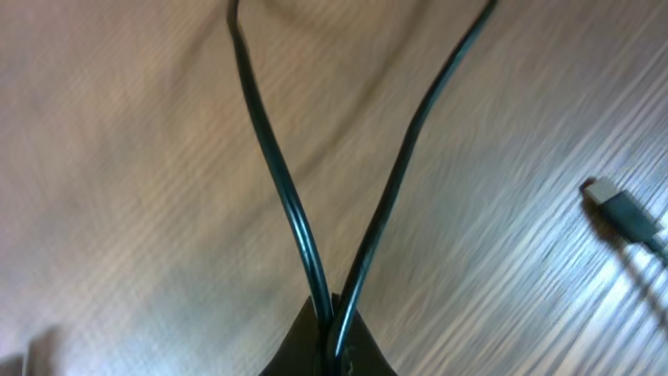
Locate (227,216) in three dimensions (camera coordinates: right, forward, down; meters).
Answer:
(-0.038, 0.123, 0.011)

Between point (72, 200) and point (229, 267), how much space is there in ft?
0.213

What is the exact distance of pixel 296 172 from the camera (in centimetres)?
12.5

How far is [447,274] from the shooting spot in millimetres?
119

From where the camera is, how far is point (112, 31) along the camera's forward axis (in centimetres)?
13.5

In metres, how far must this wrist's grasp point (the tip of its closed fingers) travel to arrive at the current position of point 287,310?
0.029

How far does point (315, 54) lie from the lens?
132 millimetres

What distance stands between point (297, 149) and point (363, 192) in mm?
29

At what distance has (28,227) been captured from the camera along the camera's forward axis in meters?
0.124

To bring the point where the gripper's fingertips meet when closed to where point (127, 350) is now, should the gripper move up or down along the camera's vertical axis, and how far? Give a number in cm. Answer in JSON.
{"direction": "down", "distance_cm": 2.2}

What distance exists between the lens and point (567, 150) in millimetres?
125

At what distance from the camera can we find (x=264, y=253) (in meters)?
0.121

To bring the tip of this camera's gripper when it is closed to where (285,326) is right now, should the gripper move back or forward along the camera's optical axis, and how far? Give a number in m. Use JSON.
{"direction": "forward", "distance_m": 0.023}

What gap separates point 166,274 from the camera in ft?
0.396

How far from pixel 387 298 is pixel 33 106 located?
0.154 m

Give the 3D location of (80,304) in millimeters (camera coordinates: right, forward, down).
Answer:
(-89, 120, 42)

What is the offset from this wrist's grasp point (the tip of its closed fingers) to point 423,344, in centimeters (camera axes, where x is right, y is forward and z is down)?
(3.2, 2.1, 1.9)

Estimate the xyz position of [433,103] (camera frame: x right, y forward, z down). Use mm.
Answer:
(39, 129, -32)

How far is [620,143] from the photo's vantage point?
0.125 metres

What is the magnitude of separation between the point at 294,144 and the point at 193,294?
0.212 feet

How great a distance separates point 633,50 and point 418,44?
8.4 cm
